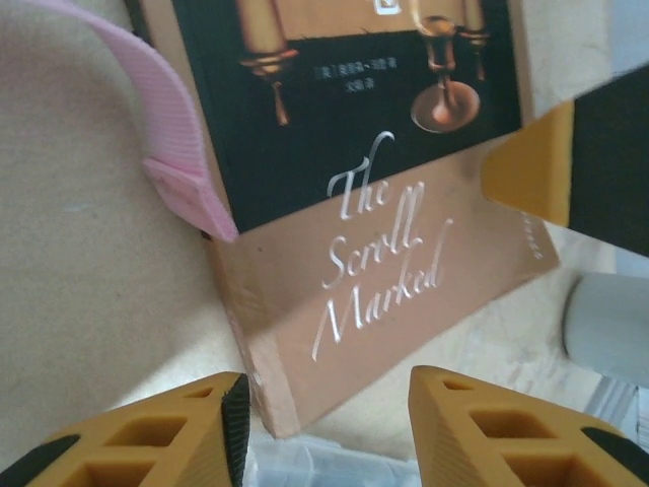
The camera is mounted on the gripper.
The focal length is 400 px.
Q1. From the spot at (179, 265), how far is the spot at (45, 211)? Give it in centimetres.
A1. 3.2 centimeters

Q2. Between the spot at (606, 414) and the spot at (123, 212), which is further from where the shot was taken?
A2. The spot at (606, 414)

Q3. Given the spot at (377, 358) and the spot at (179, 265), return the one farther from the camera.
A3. The spot at (377, 358)

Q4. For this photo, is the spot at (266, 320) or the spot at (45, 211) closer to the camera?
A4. The spot at (45, 211)

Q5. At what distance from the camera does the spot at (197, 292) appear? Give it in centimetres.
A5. 10.7 centimeters

